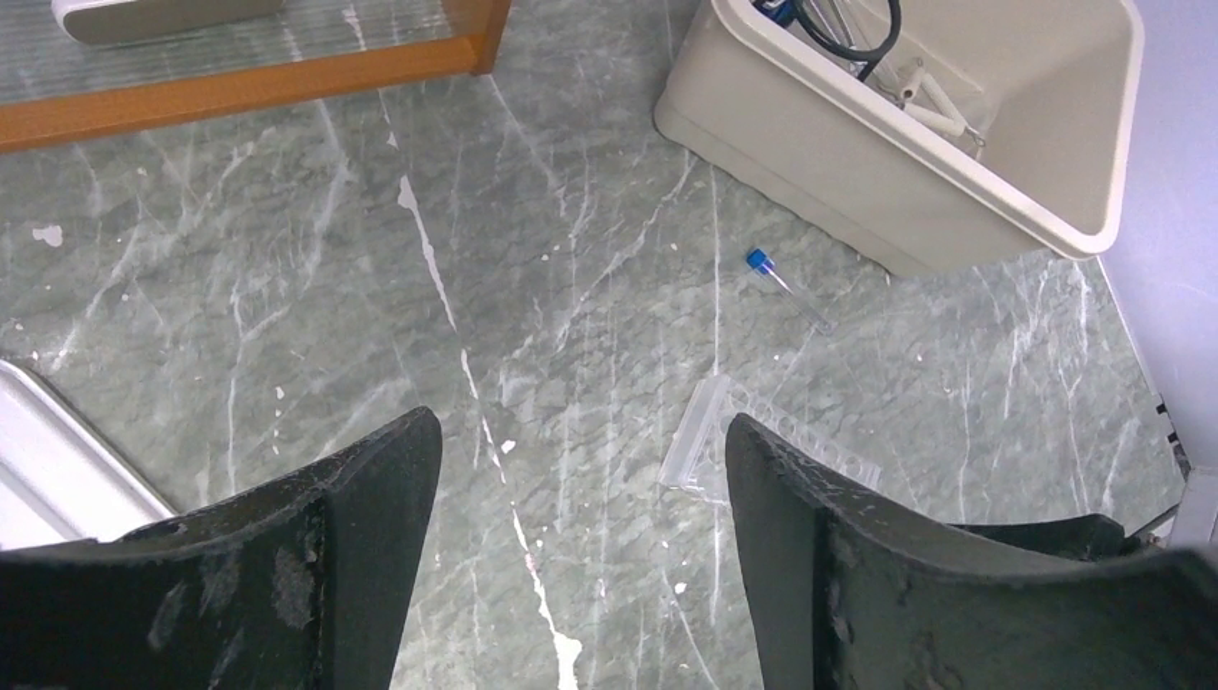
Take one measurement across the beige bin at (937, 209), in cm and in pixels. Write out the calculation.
Actual size ≈ 29.1 cm
Opposite edges: (670, 138), (1128, 138)
Apparent size = 1128 - 670 = 458 px
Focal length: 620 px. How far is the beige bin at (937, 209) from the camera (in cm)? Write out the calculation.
Distance = focal length * actual size / apparent size = 620 * 29.1 / 458 = 39.4 cm
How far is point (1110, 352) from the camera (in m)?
0.572
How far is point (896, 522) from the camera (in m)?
0.082
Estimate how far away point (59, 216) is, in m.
0.316
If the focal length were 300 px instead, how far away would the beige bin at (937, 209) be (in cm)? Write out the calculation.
Distance = focal length * actual size / apparent size = 300 * 29.1 / 458 = 19.1 cm
